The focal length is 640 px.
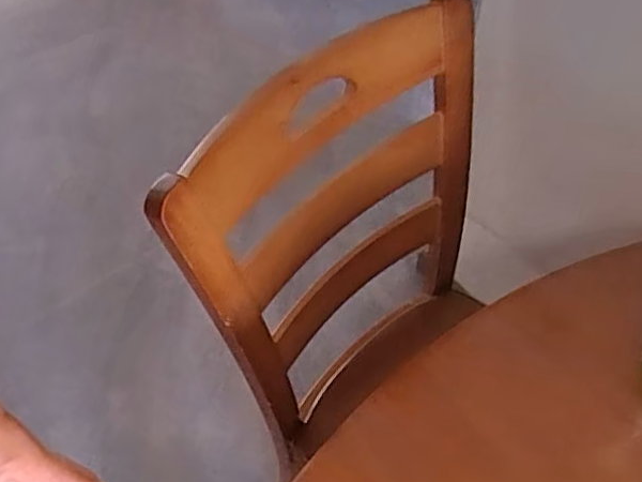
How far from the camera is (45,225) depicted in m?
1.587

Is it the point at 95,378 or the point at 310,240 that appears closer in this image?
the point at 310,240

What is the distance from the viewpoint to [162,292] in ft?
4.549

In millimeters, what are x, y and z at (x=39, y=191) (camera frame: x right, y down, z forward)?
(-724, -127, 1651)

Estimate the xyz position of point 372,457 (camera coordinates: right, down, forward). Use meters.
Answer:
(0.042, 0.177, 0.520)

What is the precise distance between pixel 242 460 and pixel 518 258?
63.6 cm

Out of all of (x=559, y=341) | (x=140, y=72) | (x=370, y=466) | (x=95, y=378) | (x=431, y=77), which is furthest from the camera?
(x=140, y=72)

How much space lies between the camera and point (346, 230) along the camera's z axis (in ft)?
2.528

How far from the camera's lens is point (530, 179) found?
1087 millimetres

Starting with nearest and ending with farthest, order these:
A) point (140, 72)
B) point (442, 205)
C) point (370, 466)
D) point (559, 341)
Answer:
1. point (370, 466)
2. point (559, 341)
3. point (442, 205)
4. point (140, 72)

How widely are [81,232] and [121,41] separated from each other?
2.353 ft

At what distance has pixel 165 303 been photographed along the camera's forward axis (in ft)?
4.504

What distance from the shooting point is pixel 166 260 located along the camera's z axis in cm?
140.4

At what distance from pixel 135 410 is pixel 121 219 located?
18.40 inches

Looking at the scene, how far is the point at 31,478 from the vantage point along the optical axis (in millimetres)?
437

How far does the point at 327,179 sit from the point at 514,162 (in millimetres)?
499

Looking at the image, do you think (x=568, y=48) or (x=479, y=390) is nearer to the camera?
(x=479, y=390)

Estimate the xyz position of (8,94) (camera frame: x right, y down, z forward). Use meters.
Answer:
(-0.909, -0.423, 1.869)

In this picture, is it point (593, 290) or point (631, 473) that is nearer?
point (631, 473)

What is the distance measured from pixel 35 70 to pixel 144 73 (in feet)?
1.022

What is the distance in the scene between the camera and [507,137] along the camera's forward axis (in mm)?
1095

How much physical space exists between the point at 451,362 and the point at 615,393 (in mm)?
148

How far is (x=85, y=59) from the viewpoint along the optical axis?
2.002 m
